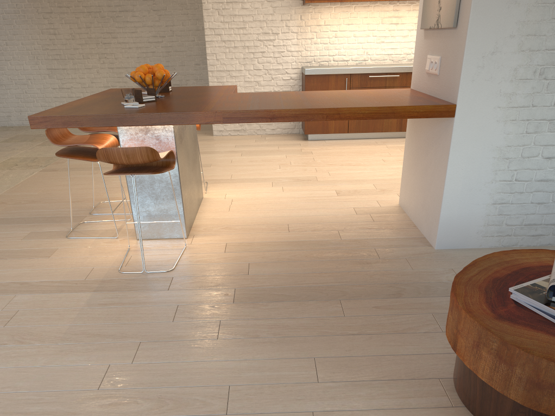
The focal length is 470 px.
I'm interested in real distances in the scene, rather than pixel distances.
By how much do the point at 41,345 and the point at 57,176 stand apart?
351cm

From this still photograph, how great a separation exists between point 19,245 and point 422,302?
2822mm

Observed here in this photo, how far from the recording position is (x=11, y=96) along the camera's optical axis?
28.5ft

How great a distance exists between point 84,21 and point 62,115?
20.7ft

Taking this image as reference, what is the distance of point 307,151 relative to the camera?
6281 millimetres

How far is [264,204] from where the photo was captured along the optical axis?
13.9 feet

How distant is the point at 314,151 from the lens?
6271 mm

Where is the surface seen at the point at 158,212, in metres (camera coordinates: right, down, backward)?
(-0.85, 0.04, -3.43)

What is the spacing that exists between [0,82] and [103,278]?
726cm

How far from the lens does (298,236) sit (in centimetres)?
349

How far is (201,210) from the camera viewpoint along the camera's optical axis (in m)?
4.10

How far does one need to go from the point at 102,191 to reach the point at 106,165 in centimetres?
117

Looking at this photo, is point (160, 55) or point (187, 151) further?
point (160, 55)

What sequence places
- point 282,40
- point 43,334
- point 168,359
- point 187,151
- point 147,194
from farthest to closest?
point 282,40 → point 187,151 → point 147,194 → point 43,334 → point 168,359

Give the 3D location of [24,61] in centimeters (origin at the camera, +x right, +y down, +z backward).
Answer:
(-425, -241, -854)

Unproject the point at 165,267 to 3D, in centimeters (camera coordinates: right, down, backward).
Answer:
(-72, 38, -304)

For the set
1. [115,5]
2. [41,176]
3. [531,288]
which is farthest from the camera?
[115,5]

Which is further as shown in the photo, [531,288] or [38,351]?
[38,351]

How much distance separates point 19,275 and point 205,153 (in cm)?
355

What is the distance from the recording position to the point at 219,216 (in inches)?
156

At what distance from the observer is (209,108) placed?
300 cm

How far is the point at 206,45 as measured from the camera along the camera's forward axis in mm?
7055
